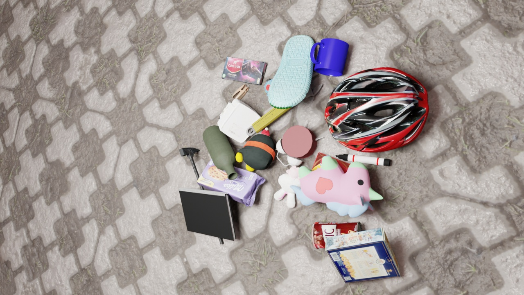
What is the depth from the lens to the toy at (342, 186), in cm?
97.6
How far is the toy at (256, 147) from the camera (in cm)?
111.5
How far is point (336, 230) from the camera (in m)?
0.958
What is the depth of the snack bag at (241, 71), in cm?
121.2
